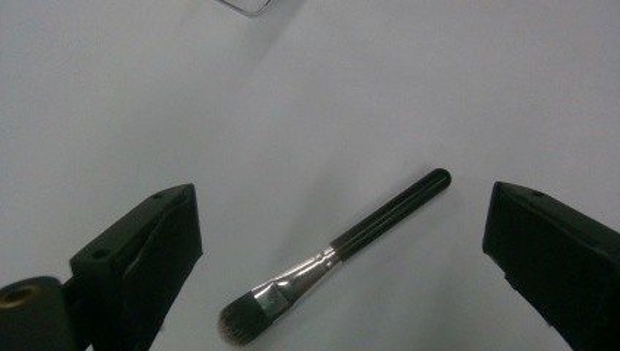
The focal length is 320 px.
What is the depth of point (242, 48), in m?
0.21
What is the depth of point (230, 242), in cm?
17.1
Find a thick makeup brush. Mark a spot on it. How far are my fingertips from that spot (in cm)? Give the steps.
Where the fingertips would meet: pixel (337, 196), depth ≈ 11.4 cm
Thick makeup brush: pixel (332, 256), depth ≈ 16.7 cm
Ahead = object depth − fingertip depth = 16.7 − 11.4 = 5.3 cm
Right of the fingertips ≈ 0.2 cm
Down from the fingertips ≈ 3.5 cm
Total distance = √(ahead² + right² + down²) = √(5.3² + 0.2² + 3.5²) = 6.4 cm
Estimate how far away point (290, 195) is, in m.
0.18
